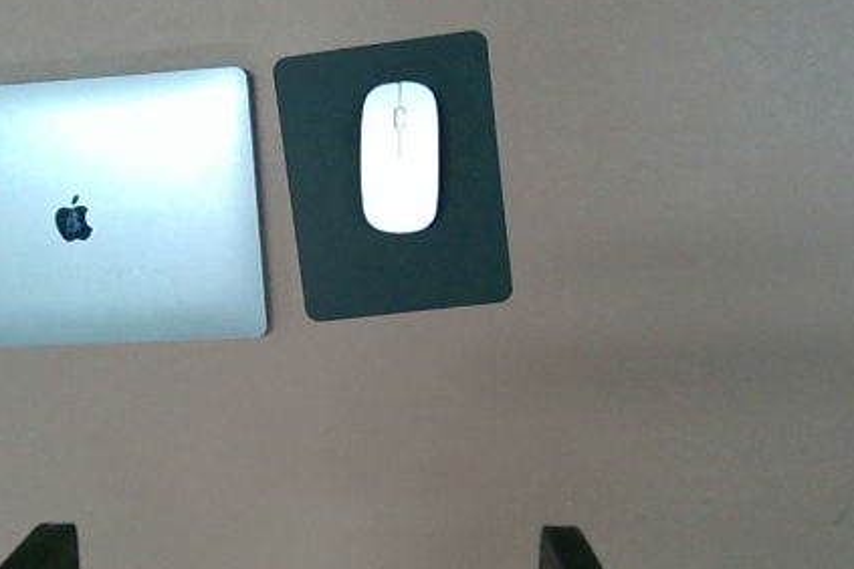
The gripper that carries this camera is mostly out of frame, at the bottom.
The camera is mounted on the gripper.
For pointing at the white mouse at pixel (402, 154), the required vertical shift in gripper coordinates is up.
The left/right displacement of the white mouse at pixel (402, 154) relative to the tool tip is 4.3 cm right.
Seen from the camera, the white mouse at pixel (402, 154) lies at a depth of 58.5 cm.
